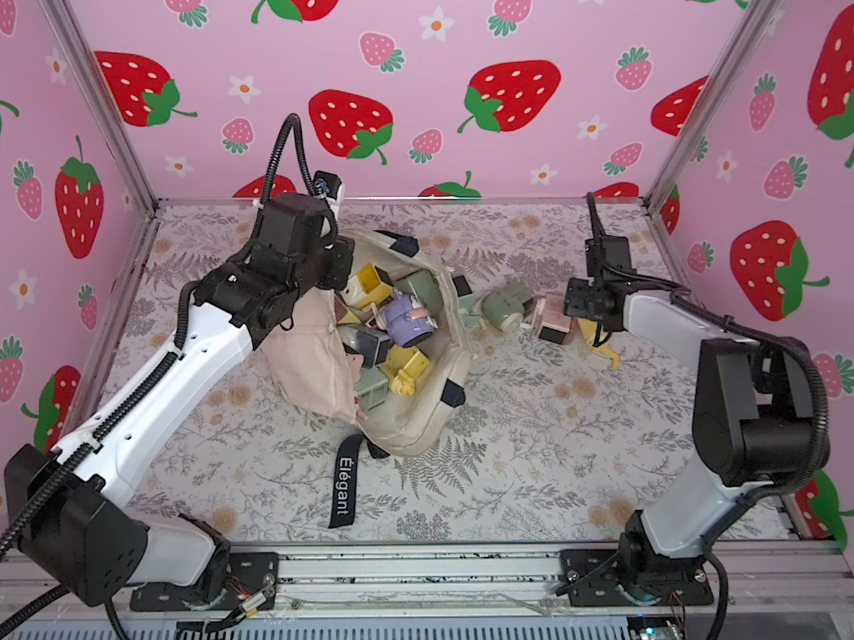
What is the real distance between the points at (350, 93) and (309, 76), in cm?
8.6
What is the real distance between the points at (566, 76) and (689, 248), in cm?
46.5
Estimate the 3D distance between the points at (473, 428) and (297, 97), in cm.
71.4
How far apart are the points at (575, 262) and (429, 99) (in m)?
0.460
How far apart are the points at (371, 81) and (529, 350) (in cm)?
59.9
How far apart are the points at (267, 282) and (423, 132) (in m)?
0.694
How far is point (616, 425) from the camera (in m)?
0.901
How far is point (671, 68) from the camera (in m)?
1.021
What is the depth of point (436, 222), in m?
1.206
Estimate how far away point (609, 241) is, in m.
0.775
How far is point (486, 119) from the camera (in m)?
1.108
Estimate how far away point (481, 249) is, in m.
1.155
